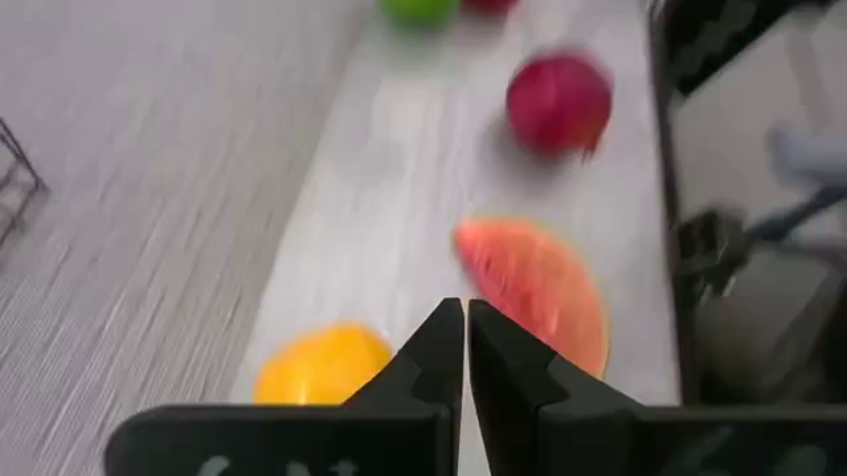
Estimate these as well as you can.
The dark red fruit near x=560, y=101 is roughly 8.2 cm across.
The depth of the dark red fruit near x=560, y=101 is 31.5 cm.
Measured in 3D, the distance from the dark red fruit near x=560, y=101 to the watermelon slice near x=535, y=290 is 14.4 cm.
